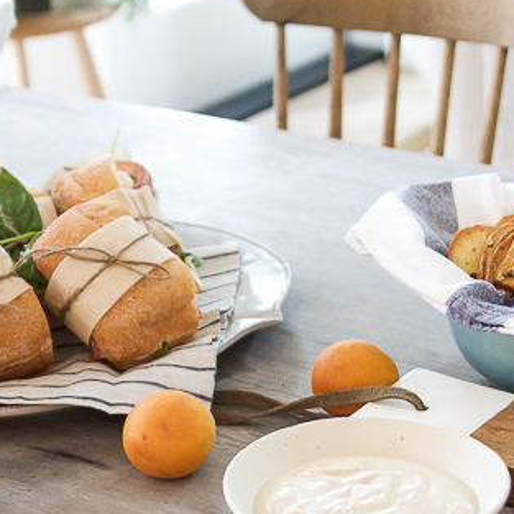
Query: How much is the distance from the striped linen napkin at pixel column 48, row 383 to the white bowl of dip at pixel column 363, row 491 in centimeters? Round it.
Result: 24 cm
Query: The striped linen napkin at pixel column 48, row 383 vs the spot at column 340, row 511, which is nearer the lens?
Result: the spot at column 340, row 511
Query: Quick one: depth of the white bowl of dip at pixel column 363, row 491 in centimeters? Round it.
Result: 99 cm
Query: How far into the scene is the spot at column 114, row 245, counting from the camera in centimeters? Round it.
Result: 113 cm
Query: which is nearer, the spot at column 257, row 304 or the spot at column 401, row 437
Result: the spot at column 401, row 437
